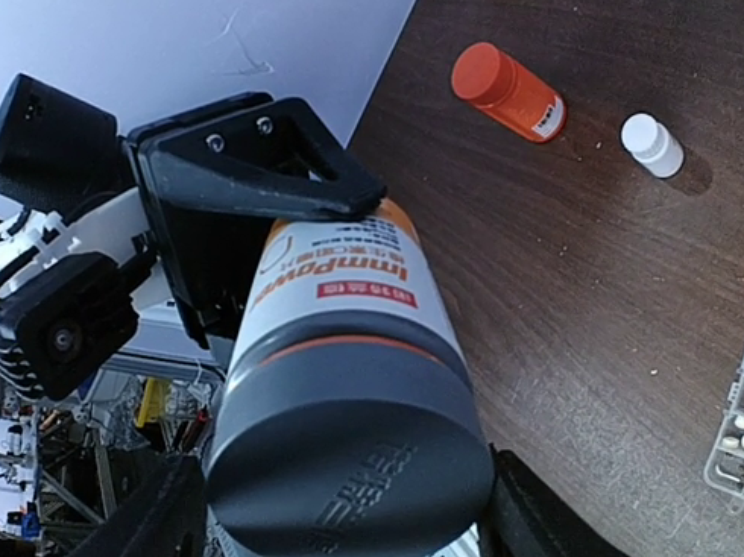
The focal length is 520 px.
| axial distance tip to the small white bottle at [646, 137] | 9.5 inches |
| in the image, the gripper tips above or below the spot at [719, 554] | above |
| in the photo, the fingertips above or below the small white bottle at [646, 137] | below |
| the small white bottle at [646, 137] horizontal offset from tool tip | right by 8.5 inches |
